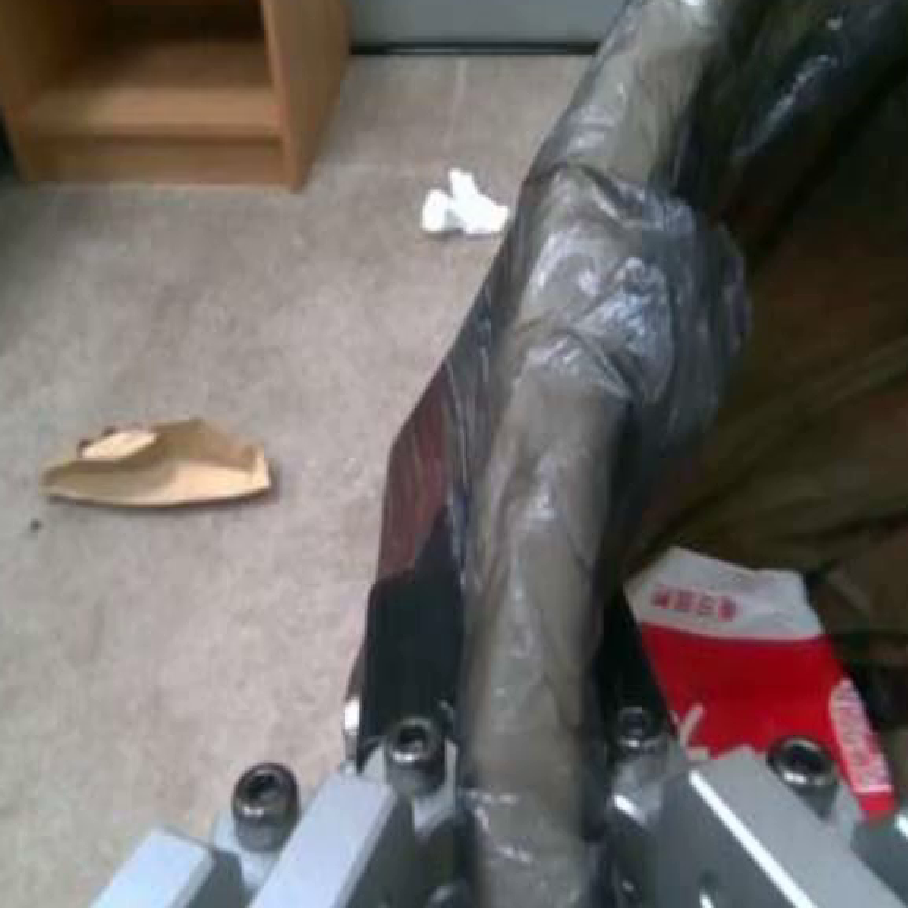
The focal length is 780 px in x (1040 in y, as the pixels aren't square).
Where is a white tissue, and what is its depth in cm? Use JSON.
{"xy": [465, 211], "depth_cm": 96.9}
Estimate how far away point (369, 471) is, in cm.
77.3
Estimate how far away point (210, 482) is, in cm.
75.6
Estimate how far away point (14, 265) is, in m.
1.00
